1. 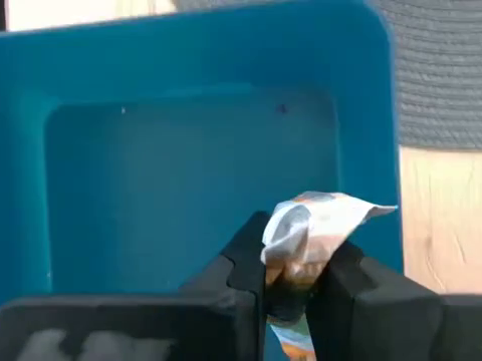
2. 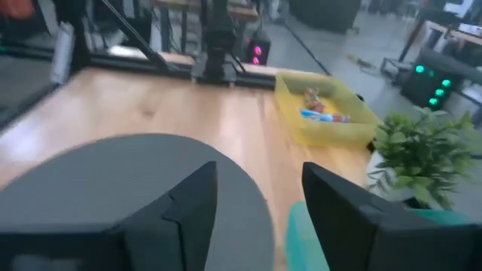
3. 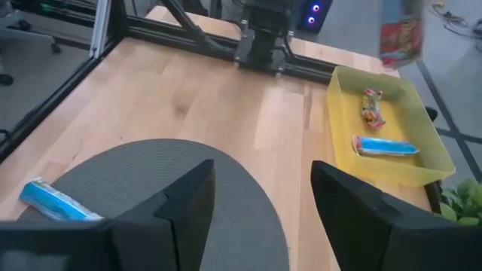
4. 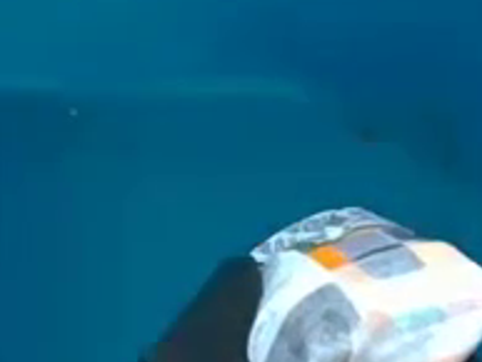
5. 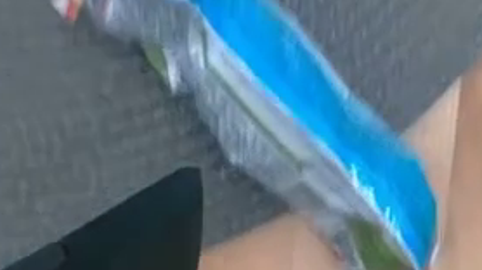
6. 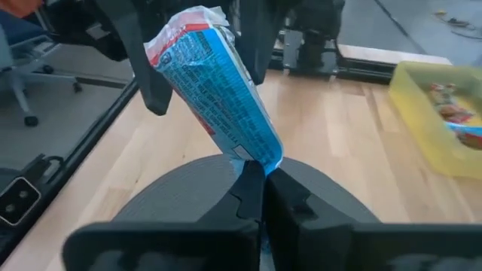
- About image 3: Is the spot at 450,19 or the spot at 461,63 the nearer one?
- The nearer one is the spot at 461,63.
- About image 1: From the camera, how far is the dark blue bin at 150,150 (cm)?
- I'd say 18.5 cm.
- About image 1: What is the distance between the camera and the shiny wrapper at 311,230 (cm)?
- Depth: 7.4 cm.
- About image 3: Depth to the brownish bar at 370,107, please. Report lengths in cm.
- The depth is 54.7 cm.
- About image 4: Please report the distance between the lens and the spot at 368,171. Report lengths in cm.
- Somewhere near 22.8 cm.
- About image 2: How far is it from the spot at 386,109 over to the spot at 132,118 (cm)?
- It comes to 298.2 cm.
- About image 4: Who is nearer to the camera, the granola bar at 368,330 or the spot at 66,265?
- The granola bar at 368,330, it seems.
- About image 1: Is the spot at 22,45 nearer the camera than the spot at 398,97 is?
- yes
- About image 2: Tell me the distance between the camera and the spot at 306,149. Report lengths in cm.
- It's 50.7 cm away.
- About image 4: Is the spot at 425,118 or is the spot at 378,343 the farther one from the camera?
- The spot at 425,118 sits farther back.
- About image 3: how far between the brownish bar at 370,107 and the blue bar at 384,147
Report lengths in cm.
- I get 11.8 cm.
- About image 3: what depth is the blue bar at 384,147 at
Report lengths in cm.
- It's about 46.8 cm away.
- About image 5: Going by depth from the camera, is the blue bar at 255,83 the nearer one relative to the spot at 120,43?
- yes
